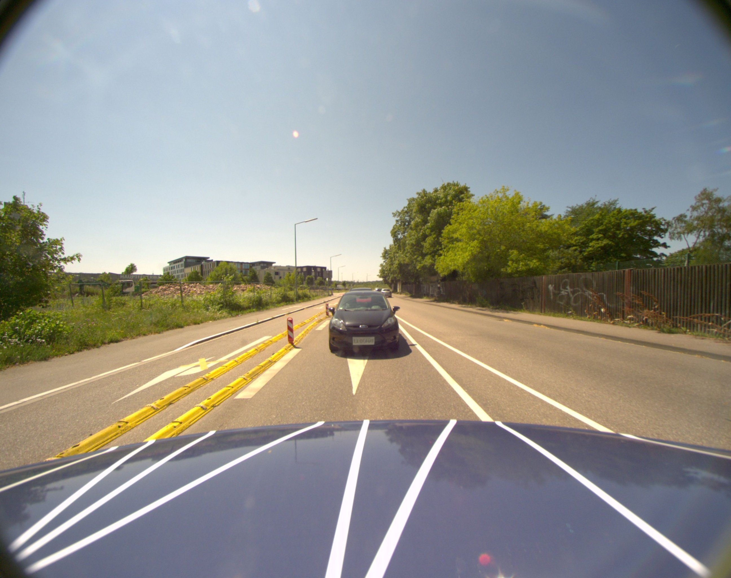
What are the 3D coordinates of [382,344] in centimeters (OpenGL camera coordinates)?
(33, -113, -551)

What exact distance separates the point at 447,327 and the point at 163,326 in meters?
11.0

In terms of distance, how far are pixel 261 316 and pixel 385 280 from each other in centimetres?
5769

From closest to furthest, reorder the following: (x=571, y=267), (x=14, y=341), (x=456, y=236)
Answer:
(x=14, y=341), (x=456, y=236), (x=571, y=267)

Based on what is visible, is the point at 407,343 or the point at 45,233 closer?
the point at 407,343

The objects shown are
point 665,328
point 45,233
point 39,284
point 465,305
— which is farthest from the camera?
point 465,305

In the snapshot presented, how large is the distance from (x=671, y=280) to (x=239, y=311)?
19.4 meters

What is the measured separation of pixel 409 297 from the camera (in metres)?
36.1

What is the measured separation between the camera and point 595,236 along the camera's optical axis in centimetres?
4832

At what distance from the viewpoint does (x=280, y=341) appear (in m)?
8.11

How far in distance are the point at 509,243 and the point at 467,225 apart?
114 inches

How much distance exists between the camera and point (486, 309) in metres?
17.4

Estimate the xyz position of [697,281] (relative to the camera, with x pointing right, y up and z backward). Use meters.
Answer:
(9.80, 0.30, -7.61)

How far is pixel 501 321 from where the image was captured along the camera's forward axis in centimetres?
1304

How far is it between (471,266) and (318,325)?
11895mm

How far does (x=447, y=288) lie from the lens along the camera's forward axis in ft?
85.3

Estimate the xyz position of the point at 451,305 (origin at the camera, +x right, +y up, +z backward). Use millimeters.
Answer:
(7205, -1160, -21950)

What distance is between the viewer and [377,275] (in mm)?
69258

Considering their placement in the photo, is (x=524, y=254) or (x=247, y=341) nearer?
(x=247, y=341)

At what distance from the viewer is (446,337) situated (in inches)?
331

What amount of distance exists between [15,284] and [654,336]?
904 inches

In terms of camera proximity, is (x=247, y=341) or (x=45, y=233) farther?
(x=45, y=233)

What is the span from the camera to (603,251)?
163ft
